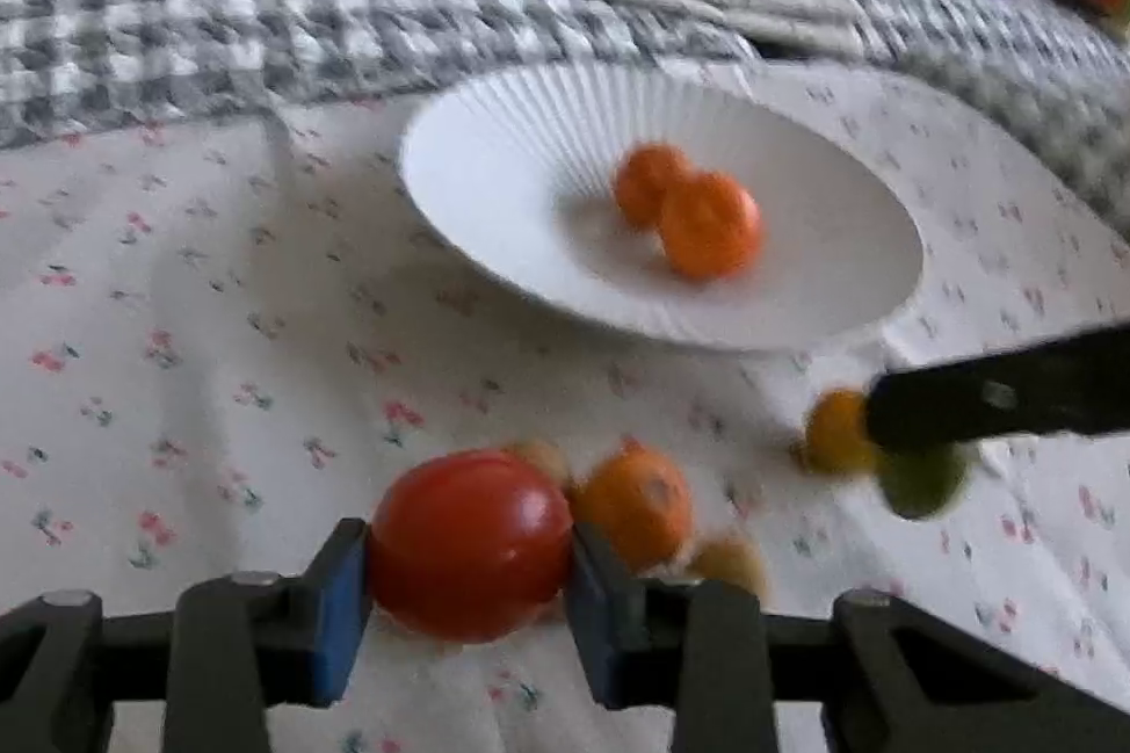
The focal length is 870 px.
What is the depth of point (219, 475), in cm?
24.5
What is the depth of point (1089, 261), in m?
0.358
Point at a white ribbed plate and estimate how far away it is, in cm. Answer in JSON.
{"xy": [511, 161], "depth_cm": 35.8}
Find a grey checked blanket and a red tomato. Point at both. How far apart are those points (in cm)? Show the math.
Grey checked blanket: pixel (1, 14), depth ≈ 37.9 cm
Red tomato: pixel (471, 538), depth ≈ 13.3 cm
Difference in the image plane ≈ 31.4 cm
Depth difference = 37.9 - 13.3 = 24.6 cm
Distance = sqrt(difference in the image plane^2 + depth difference^2) = sqrt(31.4^2 + 24.6^2) = 39.9 cm
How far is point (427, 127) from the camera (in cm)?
34.1
